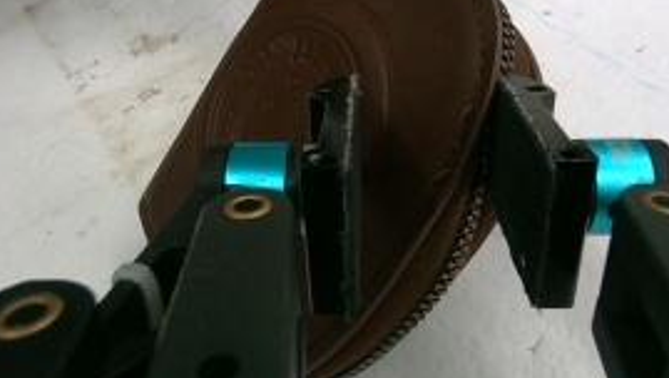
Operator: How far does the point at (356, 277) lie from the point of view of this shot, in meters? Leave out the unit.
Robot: 0.093
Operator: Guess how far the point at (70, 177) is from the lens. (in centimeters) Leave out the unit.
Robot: 19.7
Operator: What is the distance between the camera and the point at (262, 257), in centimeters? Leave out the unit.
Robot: 6.7
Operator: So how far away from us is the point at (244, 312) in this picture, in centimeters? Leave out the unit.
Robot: 5.9
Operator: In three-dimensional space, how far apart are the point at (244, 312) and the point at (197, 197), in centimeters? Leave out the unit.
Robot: 3.2
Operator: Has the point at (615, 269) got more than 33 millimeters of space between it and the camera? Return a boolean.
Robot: true
